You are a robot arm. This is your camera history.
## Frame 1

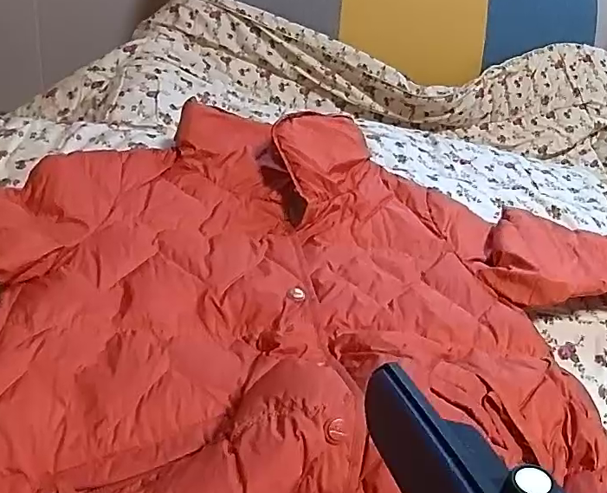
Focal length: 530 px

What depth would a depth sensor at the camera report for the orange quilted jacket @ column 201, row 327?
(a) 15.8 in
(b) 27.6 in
a

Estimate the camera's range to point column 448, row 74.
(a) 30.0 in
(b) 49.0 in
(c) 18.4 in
b

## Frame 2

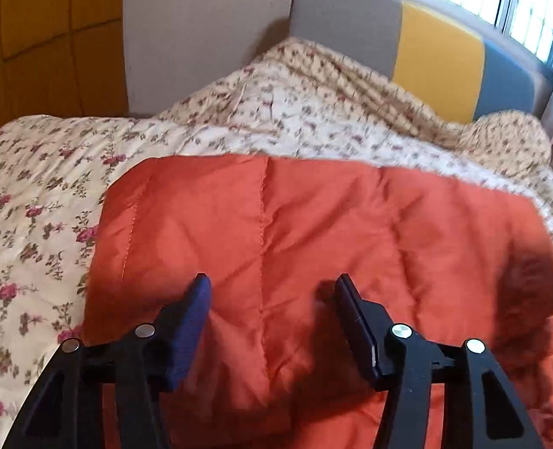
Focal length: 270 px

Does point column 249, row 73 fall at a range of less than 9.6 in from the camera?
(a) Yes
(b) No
b

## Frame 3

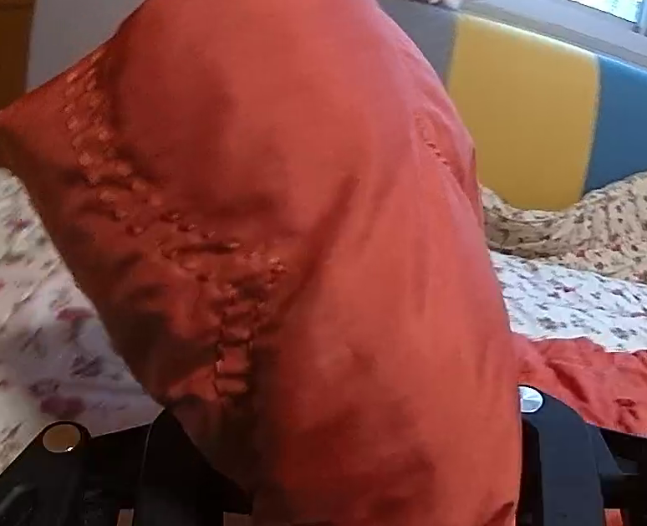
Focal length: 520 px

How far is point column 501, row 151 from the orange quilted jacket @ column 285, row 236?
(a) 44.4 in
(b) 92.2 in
a

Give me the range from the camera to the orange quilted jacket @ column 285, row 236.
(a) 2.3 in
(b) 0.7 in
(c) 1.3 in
a

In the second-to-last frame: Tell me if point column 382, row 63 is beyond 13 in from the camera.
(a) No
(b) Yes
b

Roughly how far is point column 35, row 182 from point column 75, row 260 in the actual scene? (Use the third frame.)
0.5 in

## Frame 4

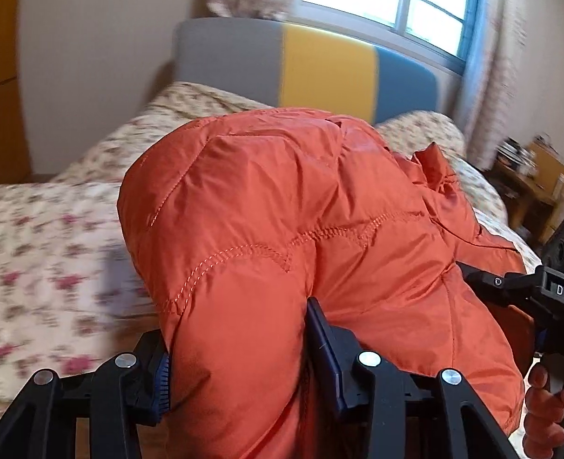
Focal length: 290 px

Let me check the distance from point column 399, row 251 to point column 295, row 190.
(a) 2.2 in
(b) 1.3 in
a

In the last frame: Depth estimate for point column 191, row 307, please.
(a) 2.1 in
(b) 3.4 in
b

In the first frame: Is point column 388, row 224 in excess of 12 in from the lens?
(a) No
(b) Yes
b

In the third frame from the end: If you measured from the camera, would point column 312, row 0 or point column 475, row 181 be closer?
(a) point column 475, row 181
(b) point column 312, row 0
a

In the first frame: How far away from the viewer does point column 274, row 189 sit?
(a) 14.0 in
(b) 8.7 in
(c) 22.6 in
c

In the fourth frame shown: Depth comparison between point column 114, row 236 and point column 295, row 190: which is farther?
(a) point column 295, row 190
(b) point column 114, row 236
b

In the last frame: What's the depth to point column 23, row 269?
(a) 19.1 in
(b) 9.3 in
b

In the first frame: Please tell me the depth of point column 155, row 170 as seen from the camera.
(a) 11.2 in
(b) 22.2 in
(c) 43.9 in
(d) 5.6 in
b

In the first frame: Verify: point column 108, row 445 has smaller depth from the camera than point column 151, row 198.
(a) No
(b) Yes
b

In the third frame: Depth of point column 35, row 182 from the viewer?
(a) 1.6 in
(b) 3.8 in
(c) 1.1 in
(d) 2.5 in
d

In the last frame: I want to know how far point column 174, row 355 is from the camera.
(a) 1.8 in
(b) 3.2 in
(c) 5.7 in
b

